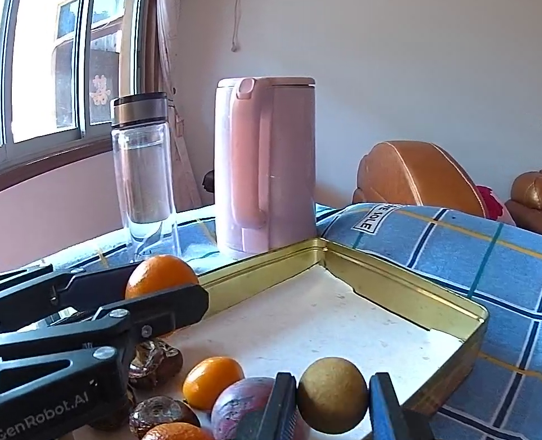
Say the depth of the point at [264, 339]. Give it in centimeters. Depth: 26.9 cm.
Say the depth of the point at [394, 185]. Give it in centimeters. Depth: 137.0 cm.
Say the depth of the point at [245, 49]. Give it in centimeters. Depth: 231.9 cm.
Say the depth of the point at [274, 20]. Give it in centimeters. Depth: 222.0 cm.
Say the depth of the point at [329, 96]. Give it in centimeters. Depth: 233.0 cm.
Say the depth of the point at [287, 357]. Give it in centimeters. Depth: 24.7 cm.
